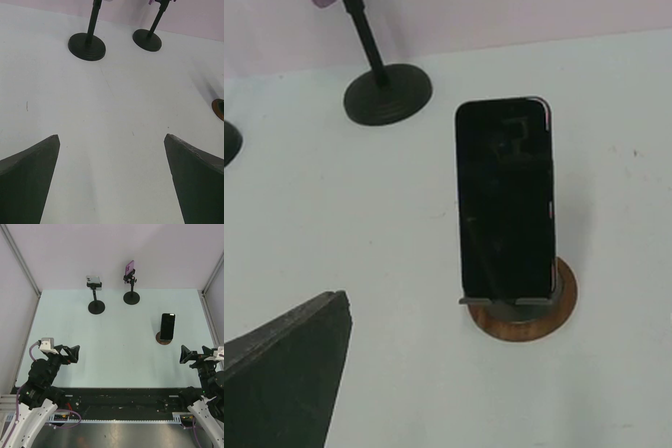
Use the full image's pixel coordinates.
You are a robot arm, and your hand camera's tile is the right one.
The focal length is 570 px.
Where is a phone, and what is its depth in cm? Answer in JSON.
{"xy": [504, 199], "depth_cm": 41.0}
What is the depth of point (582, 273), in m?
0.488
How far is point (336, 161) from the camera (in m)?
0.636
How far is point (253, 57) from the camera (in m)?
0.788
